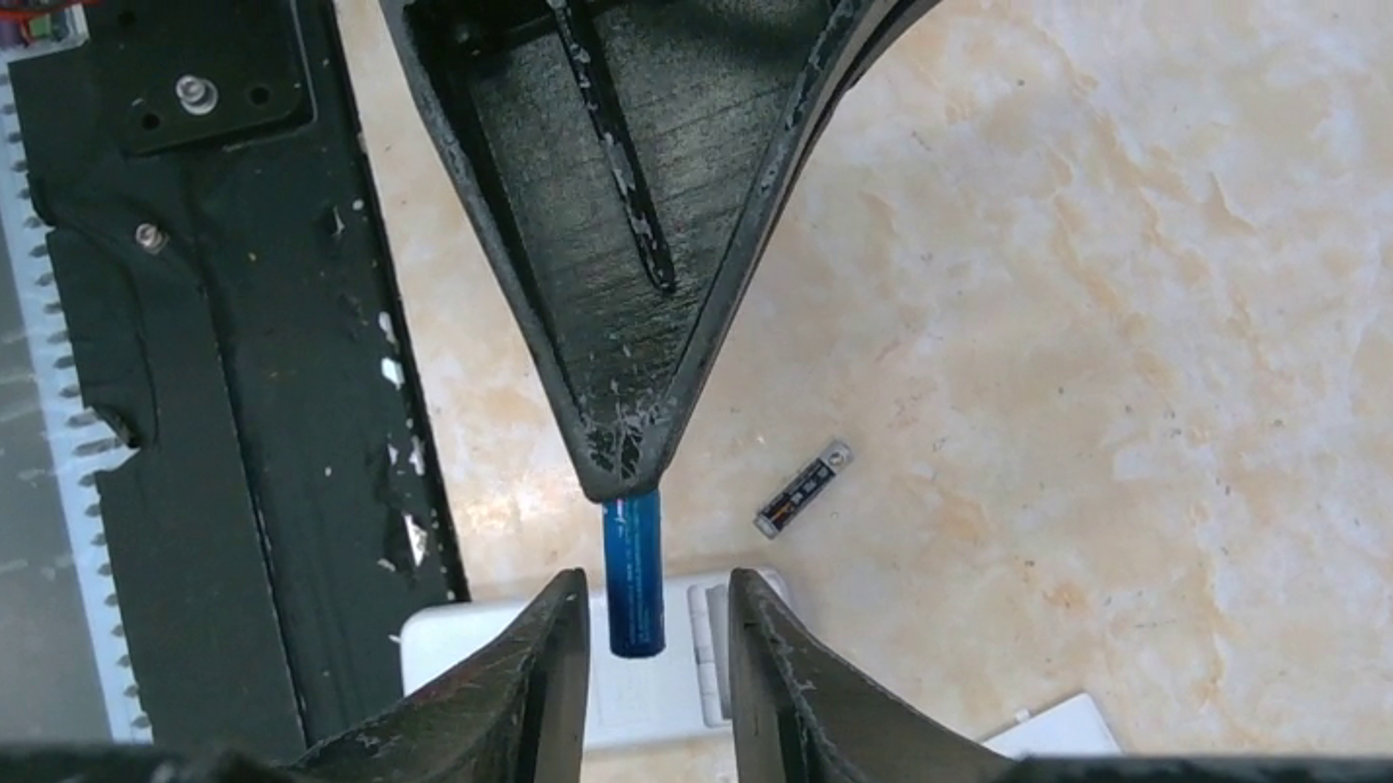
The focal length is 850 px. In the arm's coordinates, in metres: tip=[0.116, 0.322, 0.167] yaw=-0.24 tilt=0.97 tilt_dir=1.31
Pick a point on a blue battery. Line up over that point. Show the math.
Blue battery: pixel (632, 511)
Spot straight below the gripper: (659, 589)
Gap right in the image: about -0.006 m
Gap up in the image: about 0.014 m
Image right, in the arm's axes = (cos(yaw), sin(yaw)) = (cos(-0.24), sin(-0.24)) = (0.971, -0.238)
Image up, in the arm's axes = (-sin(yaw), cos(yaw)) = (0.238, 0.971)
Move = gap right * image right + gap up * image up = -0.006 * (0.971, -0.238) + 0.014 * (0.238, 0.971) = (-0.002, 0.015) m
New position = tip + move = (0.116, 0.322) + (-0.002, 0.015) = (0.114, 0.337) m
Distance to move = sqrt((-0.002)^2 + 0.015^2) = 0.015 m
Already lined up (within 0.02 m)? 0.015 < 0.02, so yes
